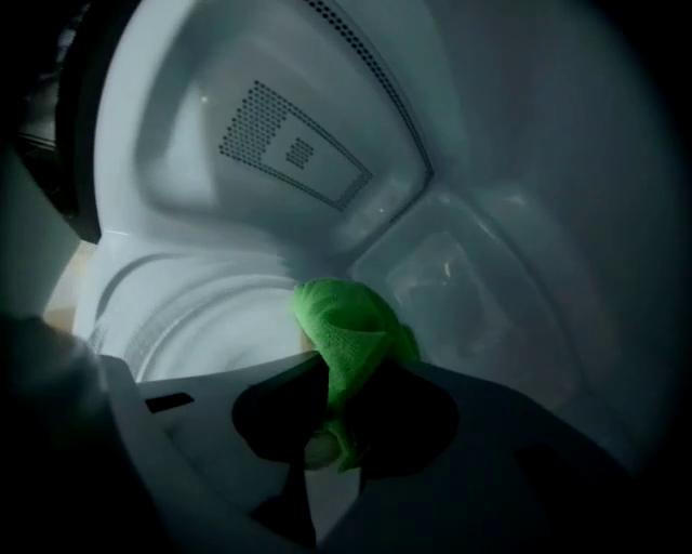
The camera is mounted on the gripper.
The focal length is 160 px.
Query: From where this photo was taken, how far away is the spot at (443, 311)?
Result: Approx. 17.8 cm.
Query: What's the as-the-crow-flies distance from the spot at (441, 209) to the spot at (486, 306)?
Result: Approx. 12.5 cm.
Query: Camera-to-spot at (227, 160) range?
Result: Approx. 8.8 cm.
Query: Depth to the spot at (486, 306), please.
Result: Approx. 15.3 cm.
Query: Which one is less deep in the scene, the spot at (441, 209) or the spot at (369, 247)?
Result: The spot at (441, 209).
